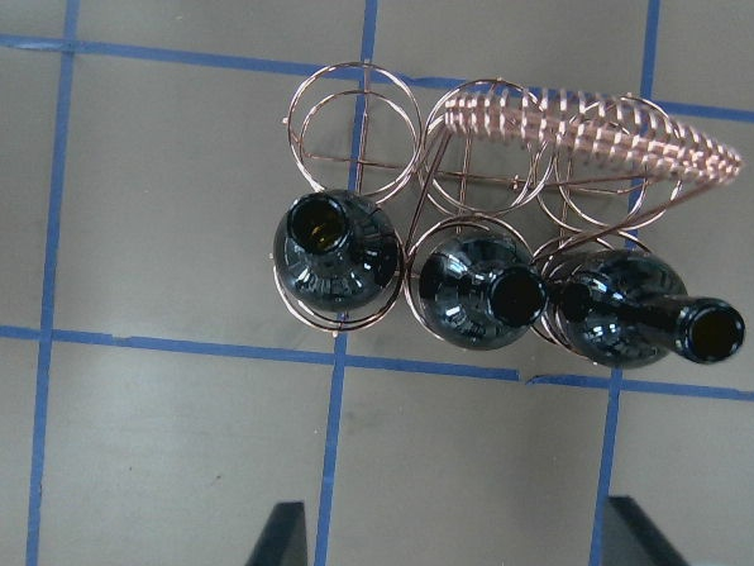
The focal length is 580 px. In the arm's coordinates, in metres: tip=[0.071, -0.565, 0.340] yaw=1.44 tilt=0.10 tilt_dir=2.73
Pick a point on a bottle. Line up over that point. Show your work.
Bottle: at (338, 247)
Where the gripper would land: (412, 375)
Offset right in the image ~ -0.037 m
Offset up in the image ~ 0.083 m
Image right, in the arm's axes = (cos(yaw), sin(yaw)) = (cos(1.44), sin(1.44)) = (0.130, 0.991)
Image up, in the arm's axes = (-sin(yaw), cos(yaw)) = (-0.991, 0.130)
Move = offset right * image right + offset up * image up = -0.037 * (0.130, 0.991) + 0.083 * (-0.991, 0.130) = (-0.087, -0.026) m
Target = tip + move = (0.071, -0.565) + (-0.087, -0.026) = (-0.016, -0.591) m
Distance to move = sqrt((-0.087)**2 + (-0.026)**2) = 0.091 m
Lined up before moving (within 0.02 m)? 0.091 >= 0.02, so no
